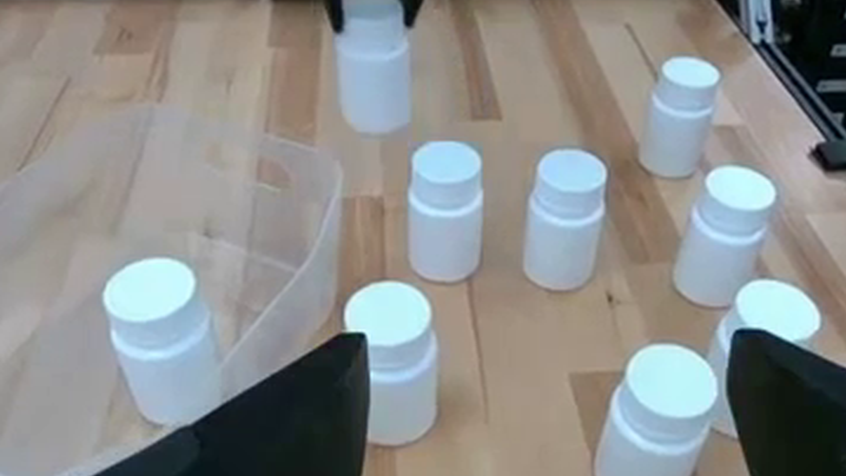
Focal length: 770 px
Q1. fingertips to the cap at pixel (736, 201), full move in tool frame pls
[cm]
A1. Right: 11.2 cm, down: 5.9 cm and forward: 26.7 cm.

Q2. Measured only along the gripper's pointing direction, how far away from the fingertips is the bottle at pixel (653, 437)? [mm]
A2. 152 mm.

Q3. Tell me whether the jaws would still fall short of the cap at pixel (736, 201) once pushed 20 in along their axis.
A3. No.

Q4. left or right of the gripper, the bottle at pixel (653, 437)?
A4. Right.

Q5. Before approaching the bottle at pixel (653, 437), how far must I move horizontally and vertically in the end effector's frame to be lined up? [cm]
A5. Right: 5.3 cm and down: 11.8 cm.

